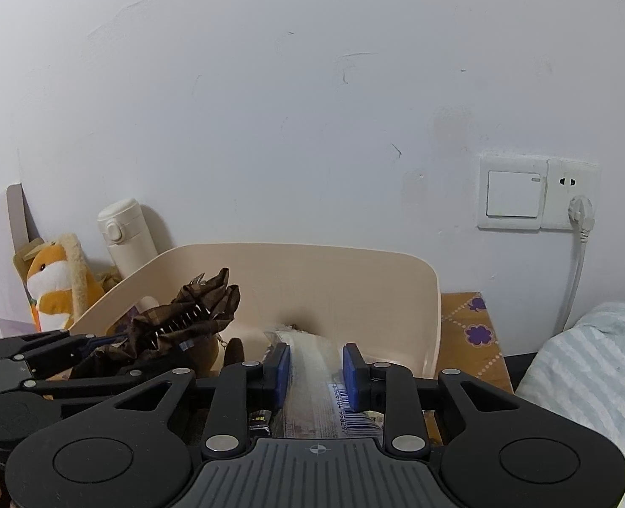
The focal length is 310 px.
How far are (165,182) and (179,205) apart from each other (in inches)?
1.50

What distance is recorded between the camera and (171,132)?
351 millimetres

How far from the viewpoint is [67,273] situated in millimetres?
319

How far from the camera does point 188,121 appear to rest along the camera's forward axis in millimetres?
342

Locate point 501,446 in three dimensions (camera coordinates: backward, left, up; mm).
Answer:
(-47, -39, -39)

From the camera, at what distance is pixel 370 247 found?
0.38 metres

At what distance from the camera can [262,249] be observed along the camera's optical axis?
1.016 ft

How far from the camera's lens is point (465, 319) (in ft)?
1.10

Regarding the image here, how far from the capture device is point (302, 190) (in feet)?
1.19

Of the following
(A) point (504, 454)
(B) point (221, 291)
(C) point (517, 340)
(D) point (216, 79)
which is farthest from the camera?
(C) point (517, 340)

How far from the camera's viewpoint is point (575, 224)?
0.30m

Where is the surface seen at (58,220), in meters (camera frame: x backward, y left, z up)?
(-0.454, 0.481, 0.075)

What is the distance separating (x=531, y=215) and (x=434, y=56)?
213mm

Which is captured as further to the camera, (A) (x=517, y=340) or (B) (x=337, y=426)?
(A) (x=517, y=340)

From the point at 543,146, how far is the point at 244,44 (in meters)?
0.36

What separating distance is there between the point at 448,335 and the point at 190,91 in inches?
16.15

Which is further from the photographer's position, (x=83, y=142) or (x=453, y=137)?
(x=83, y=142)

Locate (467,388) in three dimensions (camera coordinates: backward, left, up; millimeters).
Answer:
(-78, -45, -38)

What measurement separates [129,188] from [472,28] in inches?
18.95

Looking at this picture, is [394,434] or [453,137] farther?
[453,137]

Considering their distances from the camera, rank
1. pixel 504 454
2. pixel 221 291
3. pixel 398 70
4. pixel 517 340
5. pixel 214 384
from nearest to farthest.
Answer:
1. pixel 504 454
2. pixel 214 384
3. pixel 221 291
4. pixel 398 70
5. pixel 517 340

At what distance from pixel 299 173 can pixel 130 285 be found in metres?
0.23

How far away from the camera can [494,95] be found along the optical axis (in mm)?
269
